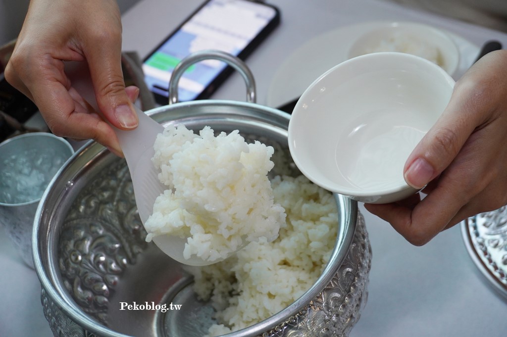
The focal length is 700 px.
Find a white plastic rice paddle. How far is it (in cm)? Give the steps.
Position in the image: (136, 162)
Opposite edges: (82, 63), (190, 264)
Size in the image = sqrt((190 - 82)^2 + (264 - 63)^2) = 228 px
Actual size: about 15.0 cm
Distance = focal length * actual size / size in the image = 700 * 15.0 / 228 = 46.1 cm
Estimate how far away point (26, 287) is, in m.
0.523
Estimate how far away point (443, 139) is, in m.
0.389
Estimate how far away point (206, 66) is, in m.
0.656
